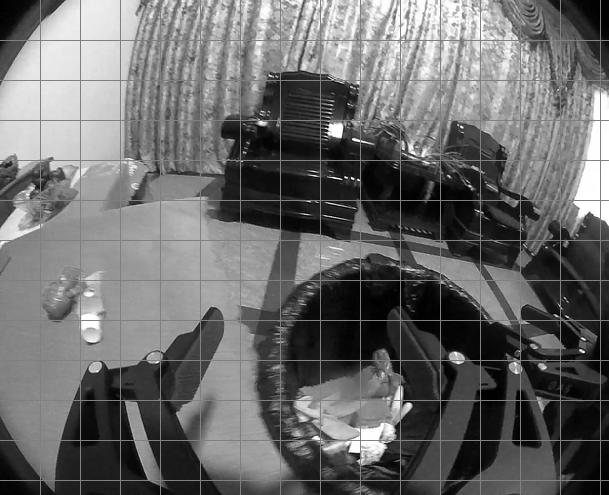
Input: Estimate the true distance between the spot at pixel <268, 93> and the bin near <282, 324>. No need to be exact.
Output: In the real scene, the spot at pixel <268, 93> and the bin near <282, 324> are separated by 1.8 metres, point to point.
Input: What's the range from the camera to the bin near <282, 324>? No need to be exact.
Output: The z-distance from the camera to the bin near <282, 324> is 0.2 metres.
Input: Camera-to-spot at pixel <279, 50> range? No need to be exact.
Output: In camera coordinates, the spot at pixel <279, 50> has a depth of 1.4 metres.
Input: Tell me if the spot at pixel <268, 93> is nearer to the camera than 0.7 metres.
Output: No
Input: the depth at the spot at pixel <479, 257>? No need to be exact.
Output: The camera is separated from the spot at pixel <479, 257> by 1.5 metres.
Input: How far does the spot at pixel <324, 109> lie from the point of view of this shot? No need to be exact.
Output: In this image, the depth of the spot at pixel <324, 109> is roughly 1.5 metres.
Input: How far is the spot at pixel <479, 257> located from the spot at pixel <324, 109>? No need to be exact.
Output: Taking depth into account, the spot at pixel <479, 257> and the spot at pixel <324, 109> are 1.7 metres apart.
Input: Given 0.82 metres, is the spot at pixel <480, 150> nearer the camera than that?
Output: No
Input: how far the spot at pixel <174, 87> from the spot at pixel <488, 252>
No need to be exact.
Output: The 3D distance between the spot at pixel <174, 87> and the spot at pixel <488, 252> comes to 3.1 metres.
